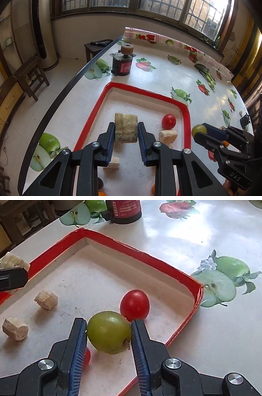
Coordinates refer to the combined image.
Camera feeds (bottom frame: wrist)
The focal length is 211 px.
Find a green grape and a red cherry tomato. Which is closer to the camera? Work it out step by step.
Green grape: pixel (108, 332), depth ≈ 10.9 cm
Red cherry tomato: pixel (135, 305), depth ≈ 19.9 cm
Compare the depths: 10.9 < 19.9
Answer: green grape
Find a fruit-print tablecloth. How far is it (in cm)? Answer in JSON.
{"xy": [256, 325], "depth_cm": 17.6}
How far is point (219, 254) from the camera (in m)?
0.257
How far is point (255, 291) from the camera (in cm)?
20.4
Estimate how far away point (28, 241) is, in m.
0.343
